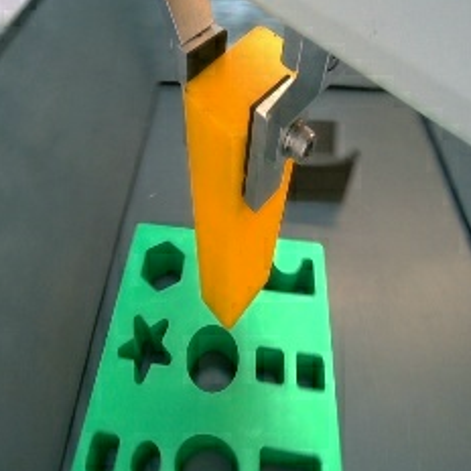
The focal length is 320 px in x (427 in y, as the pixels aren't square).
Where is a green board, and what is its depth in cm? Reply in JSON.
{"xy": [175, 392], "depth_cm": 30.1}
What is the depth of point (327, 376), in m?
0.303
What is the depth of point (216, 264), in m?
0.187
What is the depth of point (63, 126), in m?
0.431
